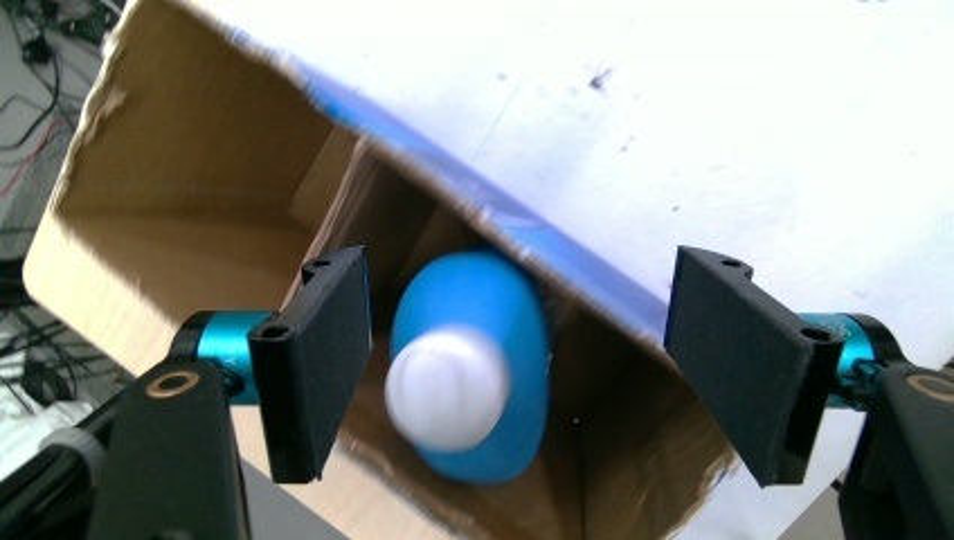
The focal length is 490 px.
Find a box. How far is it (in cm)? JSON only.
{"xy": [239, 169], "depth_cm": 27.7}
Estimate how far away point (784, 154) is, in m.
0.281
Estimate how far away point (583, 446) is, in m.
0.283
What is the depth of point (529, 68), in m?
0.302
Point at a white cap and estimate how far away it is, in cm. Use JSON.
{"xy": [448, 376], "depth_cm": 13.2}
